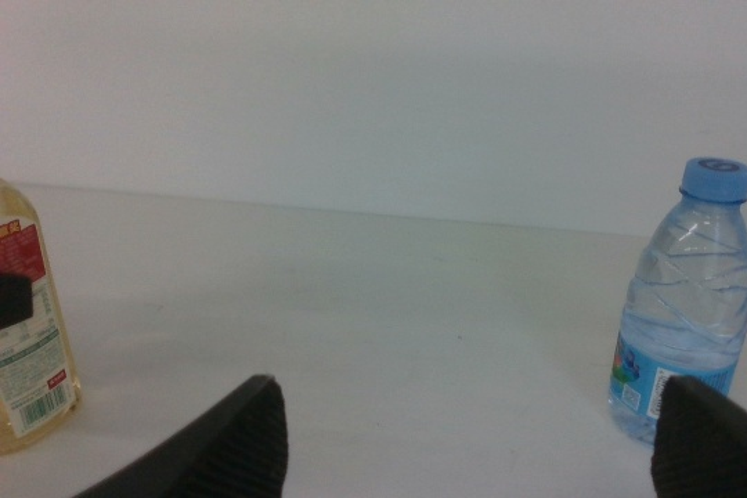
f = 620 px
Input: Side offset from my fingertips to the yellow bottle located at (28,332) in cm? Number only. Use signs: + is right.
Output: -22.3
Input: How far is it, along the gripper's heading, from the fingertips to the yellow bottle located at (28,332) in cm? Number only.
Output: 19.0
